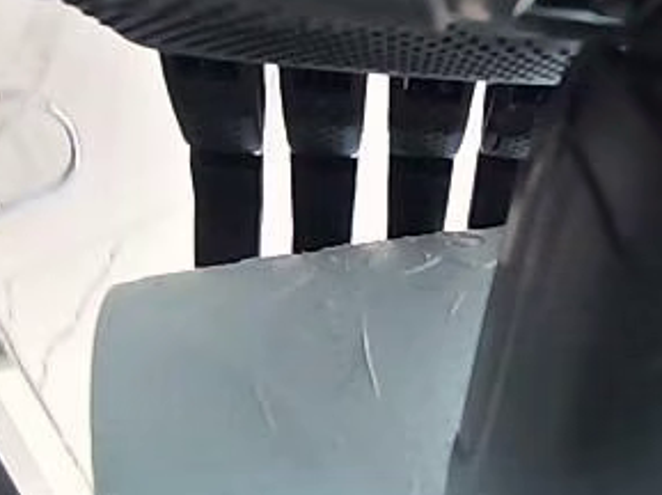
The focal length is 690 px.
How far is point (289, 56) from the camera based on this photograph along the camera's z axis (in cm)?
10.1

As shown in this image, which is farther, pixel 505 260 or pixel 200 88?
pixel 200 88

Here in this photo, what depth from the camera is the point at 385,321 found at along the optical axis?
0.394 ft

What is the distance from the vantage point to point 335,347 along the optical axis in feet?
0.393

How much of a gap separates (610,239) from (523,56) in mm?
46

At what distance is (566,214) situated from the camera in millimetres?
60

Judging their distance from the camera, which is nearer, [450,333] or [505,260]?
[505,260]

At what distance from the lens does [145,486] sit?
0.378 feet

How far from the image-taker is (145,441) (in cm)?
11.7

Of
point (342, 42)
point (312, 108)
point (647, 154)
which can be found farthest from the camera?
point (312, 108)

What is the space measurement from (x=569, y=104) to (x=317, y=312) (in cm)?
7.2

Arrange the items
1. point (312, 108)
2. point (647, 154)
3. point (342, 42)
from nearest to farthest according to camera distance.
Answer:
point (647, 154) → point (342, 42) → point (312, 108)

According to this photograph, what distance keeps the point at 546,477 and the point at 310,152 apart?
87mm

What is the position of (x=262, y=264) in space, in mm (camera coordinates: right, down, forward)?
(-13, 3, 135)

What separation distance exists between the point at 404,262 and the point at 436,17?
0.230 ft

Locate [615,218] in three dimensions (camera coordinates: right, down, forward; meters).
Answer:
(0.024, -0.002, 0.057)

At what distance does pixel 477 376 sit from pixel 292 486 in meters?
0.046

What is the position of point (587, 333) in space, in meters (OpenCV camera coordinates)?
(0.024, 0.008, 0.061)

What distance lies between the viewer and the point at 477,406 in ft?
0.263

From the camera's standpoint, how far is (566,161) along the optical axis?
0.060 m

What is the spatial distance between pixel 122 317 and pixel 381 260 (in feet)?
0.153

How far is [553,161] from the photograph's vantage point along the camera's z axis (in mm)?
61

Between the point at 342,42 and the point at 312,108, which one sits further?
the point at 312,108
